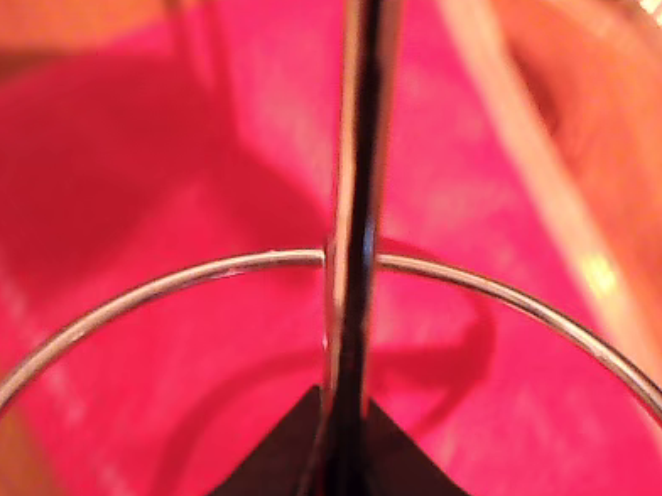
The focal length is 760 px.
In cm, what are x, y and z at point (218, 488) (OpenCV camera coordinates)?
(-1.4, 2.9, 9.4)

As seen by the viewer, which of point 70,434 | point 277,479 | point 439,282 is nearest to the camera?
point 277,479

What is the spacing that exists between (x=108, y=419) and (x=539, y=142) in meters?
0.148

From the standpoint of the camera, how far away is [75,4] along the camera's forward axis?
0.207m

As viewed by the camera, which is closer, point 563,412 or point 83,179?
point 83,179

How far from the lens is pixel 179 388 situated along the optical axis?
208 millimetres

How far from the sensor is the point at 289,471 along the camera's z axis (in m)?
0.097

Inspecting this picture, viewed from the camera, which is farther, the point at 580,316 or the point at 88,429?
the point at 580,316

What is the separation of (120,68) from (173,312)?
6.8 centimetres

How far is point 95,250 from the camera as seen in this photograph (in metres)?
0.205

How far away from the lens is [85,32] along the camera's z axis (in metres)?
0.207

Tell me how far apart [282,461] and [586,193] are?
166mm

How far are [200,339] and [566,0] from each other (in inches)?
5.94

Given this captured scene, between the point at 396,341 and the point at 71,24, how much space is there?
0.412ft

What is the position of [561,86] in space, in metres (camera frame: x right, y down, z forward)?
(0.071, -0.049, 0.235)

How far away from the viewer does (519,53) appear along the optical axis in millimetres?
233

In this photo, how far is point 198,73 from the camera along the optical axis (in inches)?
8.38

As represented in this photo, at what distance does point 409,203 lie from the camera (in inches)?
8.80

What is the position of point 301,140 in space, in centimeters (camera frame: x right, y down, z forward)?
(-0.8, -3.1, 21.8)

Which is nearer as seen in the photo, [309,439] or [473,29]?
[309,439]

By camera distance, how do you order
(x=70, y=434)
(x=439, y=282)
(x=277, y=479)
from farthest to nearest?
(x=439, y=282), (x=70, y=434), (x=277, y=479)

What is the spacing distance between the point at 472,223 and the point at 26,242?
12.5cm

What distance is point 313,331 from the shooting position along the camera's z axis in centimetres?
21.6
